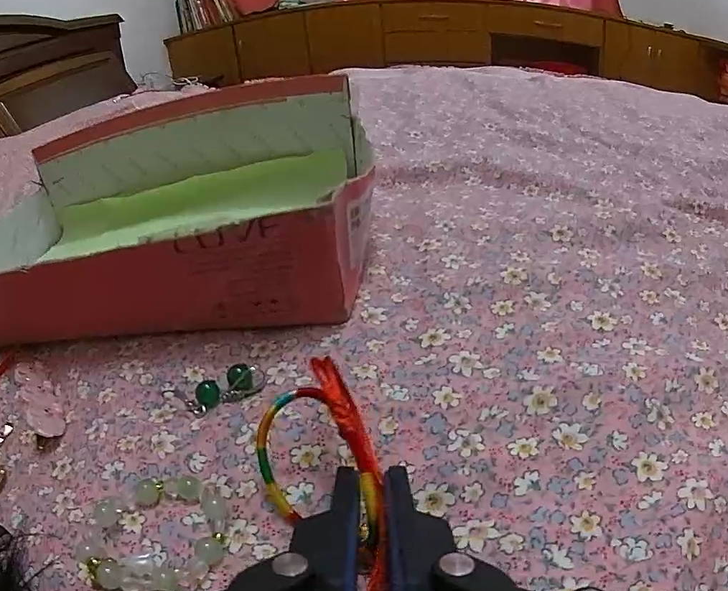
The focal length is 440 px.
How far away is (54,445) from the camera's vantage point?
14.2 centimetres

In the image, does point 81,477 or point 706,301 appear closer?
point 81,477

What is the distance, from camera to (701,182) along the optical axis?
0.278 meters

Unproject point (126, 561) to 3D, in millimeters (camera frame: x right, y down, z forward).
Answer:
(-73, 77, 100)

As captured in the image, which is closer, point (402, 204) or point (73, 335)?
point (73, 335)

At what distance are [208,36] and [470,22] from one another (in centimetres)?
132.5

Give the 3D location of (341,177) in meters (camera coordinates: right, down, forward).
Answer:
(-0.016, -0.083, 0.301)

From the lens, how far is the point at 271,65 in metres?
2.038

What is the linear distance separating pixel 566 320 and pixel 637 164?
0.230 m

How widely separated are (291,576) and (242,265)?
0.124m

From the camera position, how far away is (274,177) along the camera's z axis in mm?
304

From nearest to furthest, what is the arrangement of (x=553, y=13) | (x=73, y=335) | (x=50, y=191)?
(x=73, y=335) → (x=50, y=191) → (x=553, y=13)

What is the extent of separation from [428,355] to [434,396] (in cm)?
2.1

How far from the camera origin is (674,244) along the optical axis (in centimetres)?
20.0

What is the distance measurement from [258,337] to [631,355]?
15.1cm

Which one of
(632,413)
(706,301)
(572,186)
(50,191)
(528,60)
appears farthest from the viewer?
(528,60)

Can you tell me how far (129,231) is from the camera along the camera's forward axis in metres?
0.302

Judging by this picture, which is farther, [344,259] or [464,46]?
[464,46]

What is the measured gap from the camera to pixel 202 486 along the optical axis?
12.4 centimetres

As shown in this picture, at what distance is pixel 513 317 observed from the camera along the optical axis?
171 millimetres

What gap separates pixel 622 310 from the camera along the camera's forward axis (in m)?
0.164

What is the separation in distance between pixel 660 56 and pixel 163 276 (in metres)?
2.437

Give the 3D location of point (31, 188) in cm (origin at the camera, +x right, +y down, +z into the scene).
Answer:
(-47.8, -18.0, 49.8)
